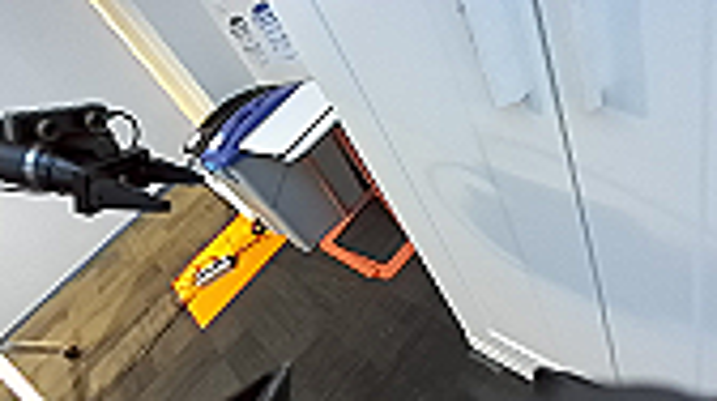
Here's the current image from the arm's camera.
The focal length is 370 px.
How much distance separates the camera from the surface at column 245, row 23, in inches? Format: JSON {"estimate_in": 66.2}
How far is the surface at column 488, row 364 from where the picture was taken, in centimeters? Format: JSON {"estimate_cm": 107.9}
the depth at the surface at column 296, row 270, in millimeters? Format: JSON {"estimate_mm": 1766}
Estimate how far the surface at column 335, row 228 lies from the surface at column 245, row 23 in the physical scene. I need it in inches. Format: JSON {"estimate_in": 40.5}
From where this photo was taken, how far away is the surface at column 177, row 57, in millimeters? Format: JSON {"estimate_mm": 1750}
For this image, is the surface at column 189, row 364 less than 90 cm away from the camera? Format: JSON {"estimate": false}
